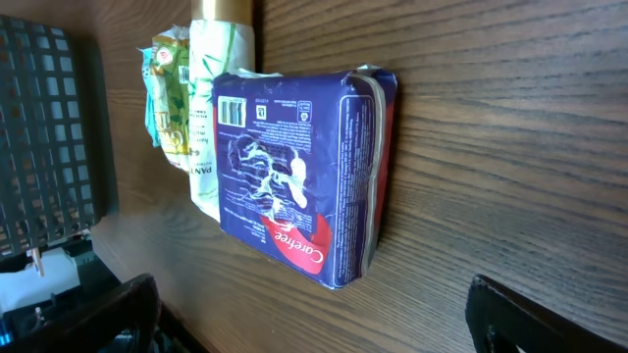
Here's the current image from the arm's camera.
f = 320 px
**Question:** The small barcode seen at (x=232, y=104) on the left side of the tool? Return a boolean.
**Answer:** true

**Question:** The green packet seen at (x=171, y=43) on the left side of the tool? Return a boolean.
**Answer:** true

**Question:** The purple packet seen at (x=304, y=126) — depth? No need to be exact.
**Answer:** roughly 17 cm

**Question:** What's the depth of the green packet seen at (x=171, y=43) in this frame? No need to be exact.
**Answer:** roughly 27 cm

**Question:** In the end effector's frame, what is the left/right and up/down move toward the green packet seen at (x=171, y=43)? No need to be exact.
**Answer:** 12 cm left / 6 cm up

